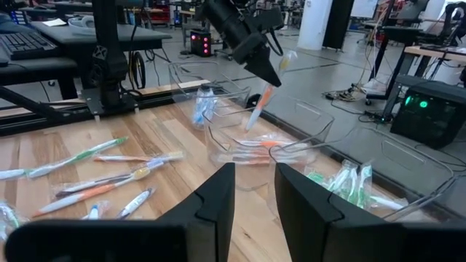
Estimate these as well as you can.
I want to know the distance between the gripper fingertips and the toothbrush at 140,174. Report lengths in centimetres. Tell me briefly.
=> The gap between the jaw tips and the toothbrush at 140,174 is about 39.8 cm.
